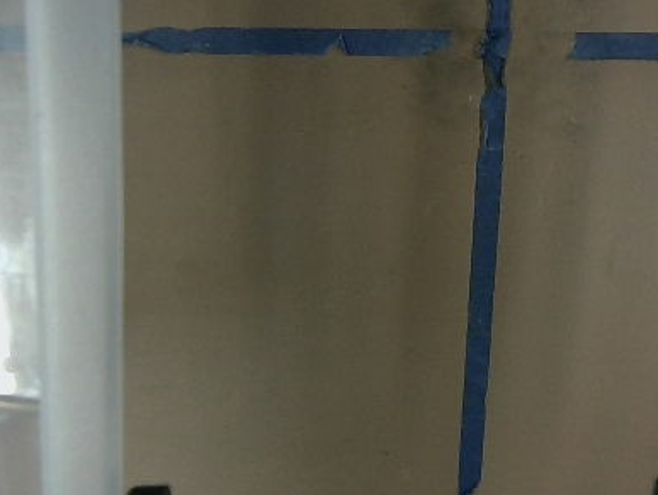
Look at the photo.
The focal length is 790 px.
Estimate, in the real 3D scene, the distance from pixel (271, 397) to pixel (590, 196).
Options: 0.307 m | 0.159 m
0.159 m
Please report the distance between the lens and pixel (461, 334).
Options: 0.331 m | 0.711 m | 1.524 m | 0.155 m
0.331 m
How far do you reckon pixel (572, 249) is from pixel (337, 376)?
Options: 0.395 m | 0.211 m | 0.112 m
0.112 m
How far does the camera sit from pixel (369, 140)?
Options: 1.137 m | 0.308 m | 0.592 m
0.308 m
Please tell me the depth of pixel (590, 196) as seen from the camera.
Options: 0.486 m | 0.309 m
0.309 m
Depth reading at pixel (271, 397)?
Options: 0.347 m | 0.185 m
0.347 m
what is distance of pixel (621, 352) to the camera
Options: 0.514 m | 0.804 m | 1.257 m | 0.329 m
0.329 m
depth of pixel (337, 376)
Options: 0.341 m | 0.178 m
0.341 m
